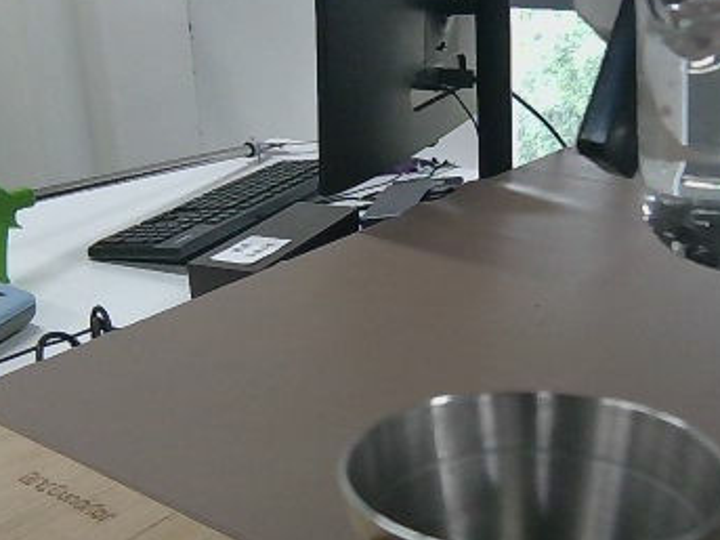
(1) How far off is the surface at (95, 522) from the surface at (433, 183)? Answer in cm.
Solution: 87.5
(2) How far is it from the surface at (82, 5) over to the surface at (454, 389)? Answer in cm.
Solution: 217.4
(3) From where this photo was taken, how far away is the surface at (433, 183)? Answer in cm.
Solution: 129.3
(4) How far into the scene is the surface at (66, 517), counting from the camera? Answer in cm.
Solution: 48.5
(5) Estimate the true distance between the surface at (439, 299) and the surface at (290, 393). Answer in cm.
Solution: 18.7
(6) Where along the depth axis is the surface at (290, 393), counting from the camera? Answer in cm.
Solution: 63.7
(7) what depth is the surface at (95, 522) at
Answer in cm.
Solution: 48.0
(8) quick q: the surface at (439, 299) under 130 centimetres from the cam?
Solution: Yes.
